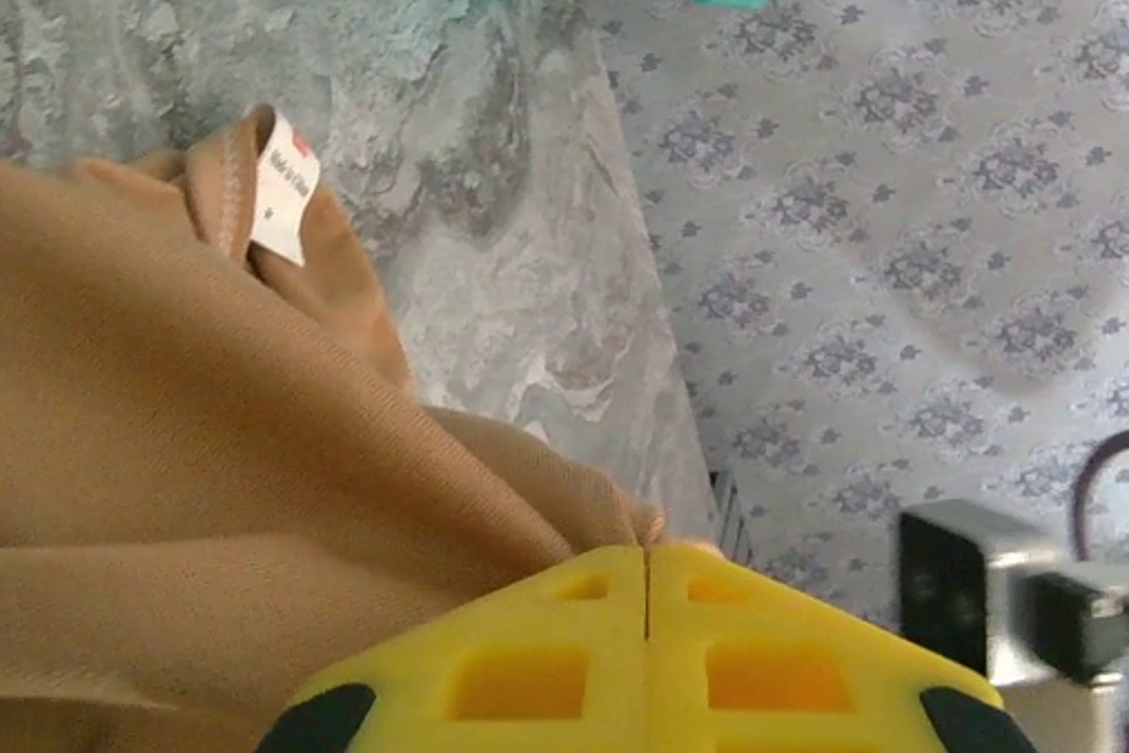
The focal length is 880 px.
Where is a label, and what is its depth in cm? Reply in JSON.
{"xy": [281, 190], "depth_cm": 19.7}
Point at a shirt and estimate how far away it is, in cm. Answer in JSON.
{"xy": [177, 402], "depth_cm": 12.6}
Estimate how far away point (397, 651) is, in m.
0.068
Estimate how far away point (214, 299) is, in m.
0.128
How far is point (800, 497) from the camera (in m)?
0.662
